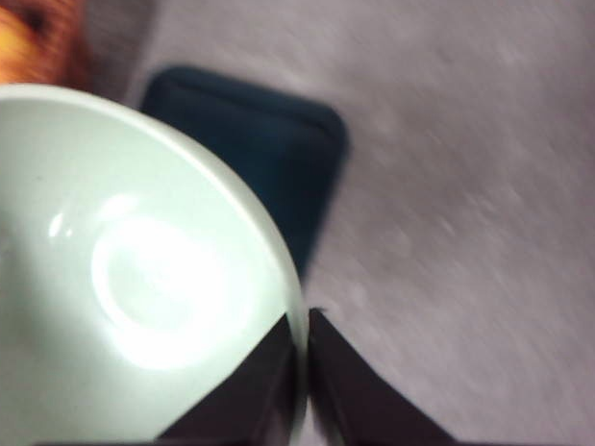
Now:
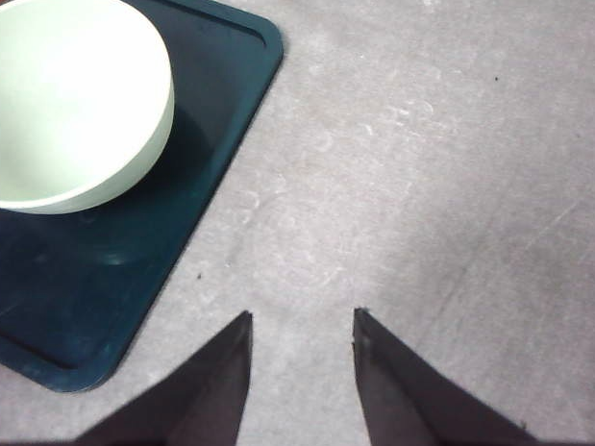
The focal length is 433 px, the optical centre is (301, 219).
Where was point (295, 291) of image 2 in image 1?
hidden
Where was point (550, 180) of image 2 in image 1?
out of view
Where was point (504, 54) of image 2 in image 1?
out of view
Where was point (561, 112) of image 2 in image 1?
out of view
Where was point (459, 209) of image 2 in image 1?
[556, 322]
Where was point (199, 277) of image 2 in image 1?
hidden
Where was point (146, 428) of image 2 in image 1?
on the gripper
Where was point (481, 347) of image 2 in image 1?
out of view
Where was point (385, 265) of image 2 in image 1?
[476, 384]
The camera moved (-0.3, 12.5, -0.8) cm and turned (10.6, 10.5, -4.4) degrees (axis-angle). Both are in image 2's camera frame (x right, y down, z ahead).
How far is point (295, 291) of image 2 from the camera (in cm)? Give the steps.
Same point in image 1: hidden, so can't triangulate
Estimated depth ≈ 25.5 cm
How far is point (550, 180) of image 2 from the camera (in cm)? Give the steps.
Same point in image 1: out of view, so can't triangulate
Estimated depth ≈ 27.5 cm
